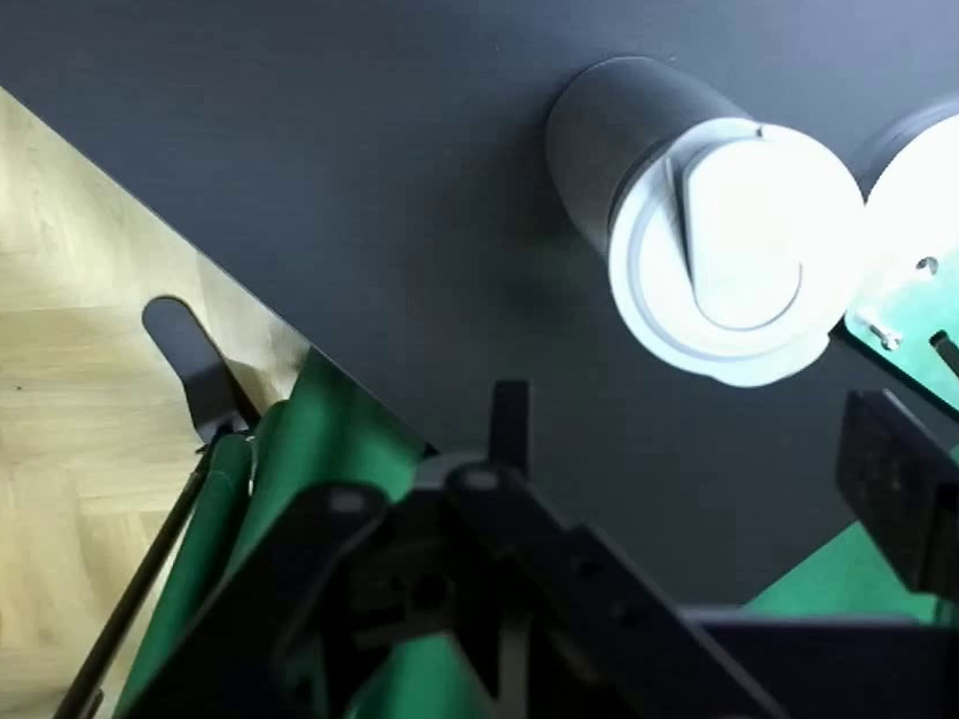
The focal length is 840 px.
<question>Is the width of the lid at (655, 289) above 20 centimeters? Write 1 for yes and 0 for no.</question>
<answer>0</answer>
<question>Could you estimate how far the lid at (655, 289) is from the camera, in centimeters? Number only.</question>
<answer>27.9</answer>
